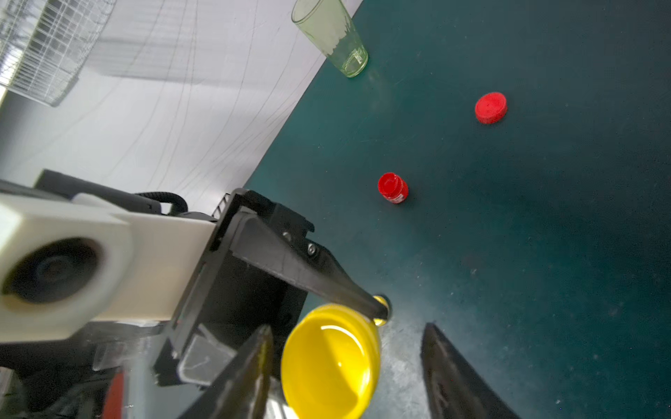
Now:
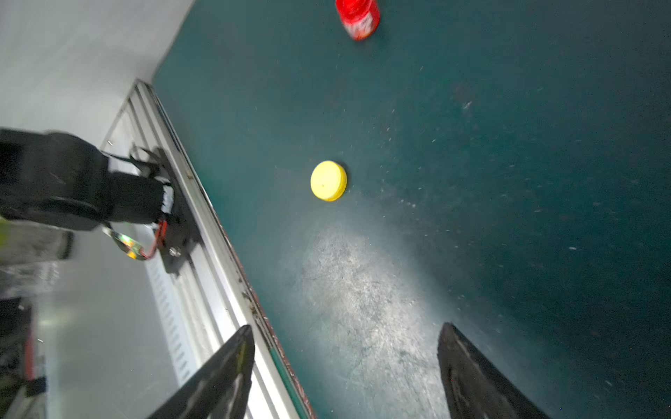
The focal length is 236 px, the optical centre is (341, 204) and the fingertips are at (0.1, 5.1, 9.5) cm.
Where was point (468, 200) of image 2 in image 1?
[479, 347]
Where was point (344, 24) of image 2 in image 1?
[383, 197]
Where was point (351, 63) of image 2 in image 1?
[388, 219]
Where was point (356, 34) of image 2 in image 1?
[392, 201]
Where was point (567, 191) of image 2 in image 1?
[550, 354]
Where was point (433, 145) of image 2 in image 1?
[452, 297]
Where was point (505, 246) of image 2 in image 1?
[510, 391]
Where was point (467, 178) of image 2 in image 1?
[477, 328]
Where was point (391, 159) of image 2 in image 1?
[421, 301]
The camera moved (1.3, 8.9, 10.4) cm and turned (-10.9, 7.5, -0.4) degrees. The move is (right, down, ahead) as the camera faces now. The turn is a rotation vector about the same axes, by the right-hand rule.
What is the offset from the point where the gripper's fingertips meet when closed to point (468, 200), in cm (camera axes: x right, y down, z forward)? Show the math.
Match in image 1: (479, 347)
Lens distortion: small, but non-square pixels can throw off triangulation
Depth ≈ 17.1 cm
Right of the camera = (x - centre x) × depth / focal length = (468 - 341) × 17.1 / 236 = 9.2 cm
Down from the camera = (y - centre y) × depth / focal length = (200 - 204) × 17.1 / 236 = -0.3 cm
From the fingertips = (right, down, depth) - fingertips = (9.2, -0.3, 17.1) - (0.1, 5.1, 9.5) = (9.1, -5.4, 7.6) cm
Between the fingers? no
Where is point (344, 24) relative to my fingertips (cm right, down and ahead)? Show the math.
Match in image 1: (383, 197)
Lens distortion: small, but non-square pixels can throw off triangulation
Depth ≈ 22.8 cm
Right of the camera ≈ 0.3 cm
Down from the camera ≈ -16.3 cm
From the fingertips = (right, down, depth) - fingertips = (0.3, -16.3, 22.8) - (0.1, 5.1, 9.5) = (0.2, -21.4, 13.3) cm
Between the fingers? no
